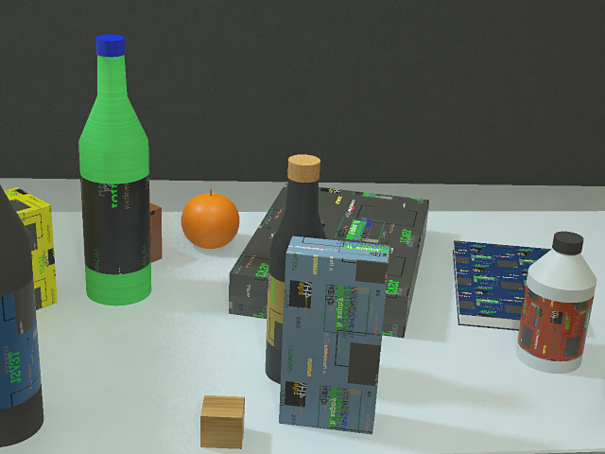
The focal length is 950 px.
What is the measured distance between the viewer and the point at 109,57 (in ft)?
3.288

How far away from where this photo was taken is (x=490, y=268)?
1.197m

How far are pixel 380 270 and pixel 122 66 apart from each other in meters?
0.384

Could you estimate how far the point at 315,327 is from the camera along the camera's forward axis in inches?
33.57

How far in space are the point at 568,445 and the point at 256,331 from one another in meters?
0.353

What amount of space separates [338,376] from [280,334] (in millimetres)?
94

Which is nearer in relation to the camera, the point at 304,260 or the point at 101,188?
the point at 304,260

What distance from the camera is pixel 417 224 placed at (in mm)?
1217

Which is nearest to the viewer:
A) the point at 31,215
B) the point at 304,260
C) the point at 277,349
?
the point at 304,260

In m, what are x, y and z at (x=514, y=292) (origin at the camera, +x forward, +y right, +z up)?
(1.138, 0.254, -0.078)

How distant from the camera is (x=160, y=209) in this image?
46.59 inches

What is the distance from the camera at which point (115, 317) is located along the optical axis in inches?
42.13

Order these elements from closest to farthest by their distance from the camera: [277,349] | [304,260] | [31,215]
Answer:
[304,260]
[277,349]
[31,215]

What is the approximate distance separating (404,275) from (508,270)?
0.180 m

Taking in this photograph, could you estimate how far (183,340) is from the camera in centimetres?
103.0

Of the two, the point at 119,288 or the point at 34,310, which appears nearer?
the point at 34,310

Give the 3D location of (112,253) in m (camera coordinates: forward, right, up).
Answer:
(1.068, -0.212, -0.030)

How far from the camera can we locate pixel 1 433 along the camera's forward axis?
84.2 centimetres

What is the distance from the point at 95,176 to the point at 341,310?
0.347m

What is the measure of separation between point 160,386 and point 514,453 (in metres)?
0.348

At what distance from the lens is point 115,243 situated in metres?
1.063

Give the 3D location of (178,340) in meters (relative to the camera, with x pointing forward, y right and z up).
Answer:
(1.029, -0.134, -0.123)
